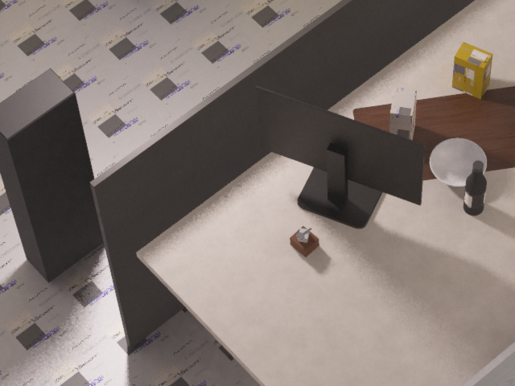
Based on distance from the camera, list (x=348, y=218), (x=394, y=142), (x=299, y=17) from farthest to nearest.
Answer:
(x=299, y=17) → (x=348, y=218) → (x=394, y=142)

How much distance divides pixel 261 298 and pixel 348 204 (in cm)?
39.6

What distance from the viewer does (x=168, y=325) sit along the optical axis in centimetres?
614.0

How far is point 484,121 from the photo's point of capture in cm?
551.0

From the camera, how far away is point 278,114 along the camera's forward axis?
16.930 ft

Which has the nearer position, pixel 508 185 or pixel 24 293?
pixel 508 185

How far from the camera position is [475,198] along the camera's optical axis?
5257mm

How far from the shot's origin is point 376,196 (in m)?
5.378

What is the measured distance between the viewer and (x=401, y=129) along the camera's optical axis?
5.379 m

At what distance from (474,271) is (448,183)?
0.921 feet

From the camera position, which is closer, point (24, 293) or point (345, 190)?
point (345, 190)

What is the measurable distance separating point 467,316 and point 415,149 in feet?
1.713

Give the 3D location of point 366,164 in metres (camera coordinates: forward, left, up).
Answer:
(5.176, -0.308, 0.081)

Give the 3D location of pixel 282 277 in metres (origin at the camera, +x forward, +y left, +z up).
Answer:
(5.263, -0.070, -0.241)

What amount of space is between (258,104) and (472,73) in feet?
2.342

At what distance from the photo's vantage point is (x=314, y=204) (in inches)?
211.53

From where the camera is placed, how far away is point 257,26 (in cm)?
677.3
